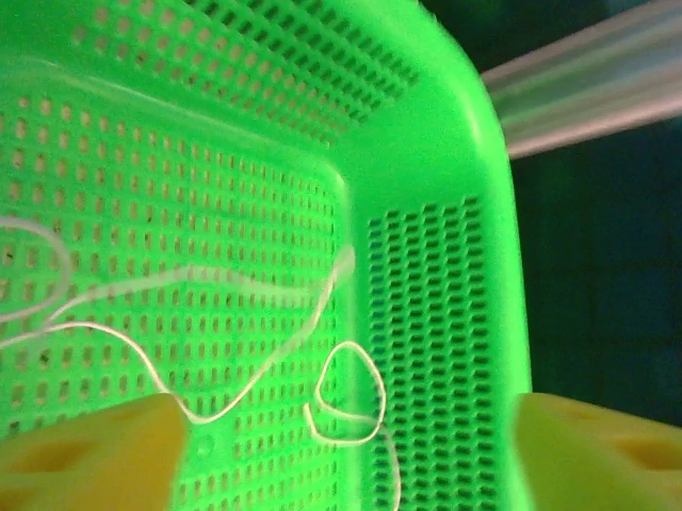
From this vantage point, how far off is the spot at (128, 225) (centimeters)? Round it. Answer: 17 cm.
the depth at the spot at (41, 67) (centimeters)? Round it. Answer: 15 cm.
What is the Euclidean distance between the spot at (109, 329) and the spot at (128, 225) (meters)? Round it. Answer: 0.04 m.
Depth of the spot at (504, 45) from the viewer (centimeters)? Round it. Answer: 22 cm.
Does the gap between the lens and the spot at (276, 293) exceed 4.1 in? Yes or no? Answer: Yes.
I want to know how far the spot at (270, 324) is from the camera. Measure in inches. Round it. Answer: 9 in.
